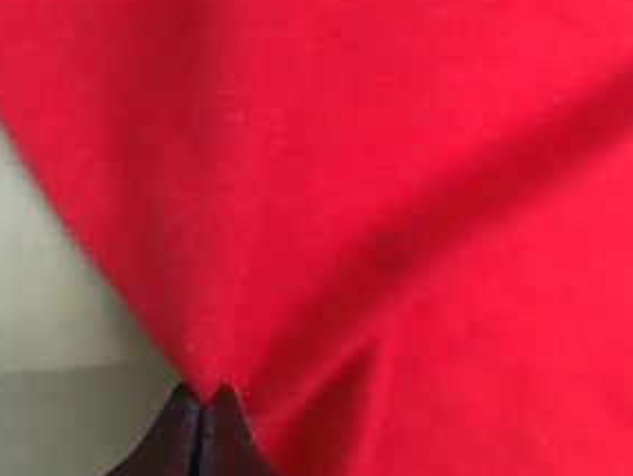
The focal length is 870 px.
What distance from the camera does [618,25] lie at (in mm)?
170

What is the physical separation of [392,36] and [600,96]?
0.142 feet

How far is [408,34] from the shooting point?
0.521 ft

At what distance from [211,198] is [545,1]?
7.2cm

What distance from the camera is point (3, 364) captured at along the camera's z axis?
14.8 cm

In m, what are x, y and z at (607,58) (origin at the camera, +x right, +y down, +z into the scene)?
(0.054, -0.033, 0.171)

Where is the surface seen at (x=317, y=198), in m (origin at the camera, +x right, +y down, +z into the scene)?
(0.000, -0.007, 0.158)

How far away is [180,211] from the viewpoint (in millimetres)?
149

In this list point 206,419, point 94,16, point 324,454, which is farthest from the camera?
point 324,454

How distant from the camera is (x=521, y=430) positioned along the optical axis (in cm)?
17.6

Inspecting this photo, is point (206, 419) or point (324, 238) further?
point (324, 238)

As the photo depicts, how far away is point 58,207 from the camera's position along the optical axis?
5.75 inches

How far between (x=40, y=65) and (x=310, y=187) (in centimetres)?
5.1

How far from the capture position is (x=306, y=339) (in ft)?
0.520

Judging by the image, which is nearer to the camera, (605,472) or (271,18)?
(271,18)

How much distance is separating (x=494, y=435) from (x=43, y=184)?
10.0cm

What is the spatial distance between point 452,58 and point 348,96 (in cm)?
2.1

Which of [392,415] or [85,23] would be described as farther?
[392,415]

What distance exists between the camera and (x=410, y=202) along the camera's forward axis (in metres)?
0.163

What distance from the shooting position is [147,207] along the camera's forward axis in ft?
0.487

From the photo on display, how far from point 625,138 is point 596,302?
32mm

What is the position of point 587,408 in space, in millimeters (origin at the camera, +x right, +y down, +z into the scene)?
(55, 35, 180)

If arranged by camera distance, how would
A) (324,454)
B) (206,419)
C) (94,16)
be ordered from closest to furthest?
(206,419), (94,16), (324,454)
